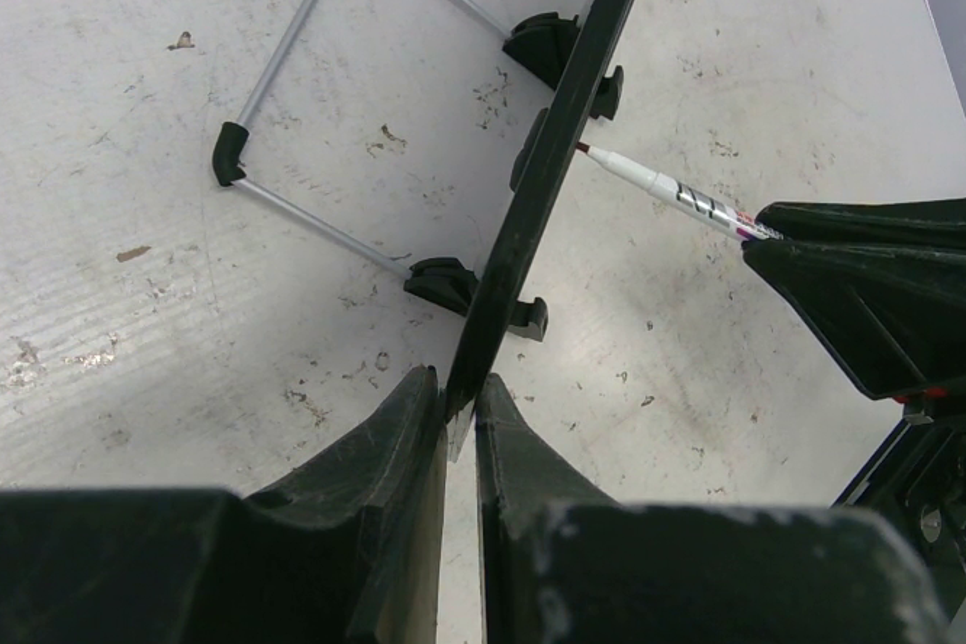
- Which way, and how far, should the hand shift sideways to be centered on the marker at (673, 192)?
(A) 3.2 inches to the left (B) 3.2 inches to the right
- B
- How far ahead of your fingertips is the marker at (673, 192), counting only the way the gripper faces?
(A) 2.5 inches (B) 4.5 inches
- B
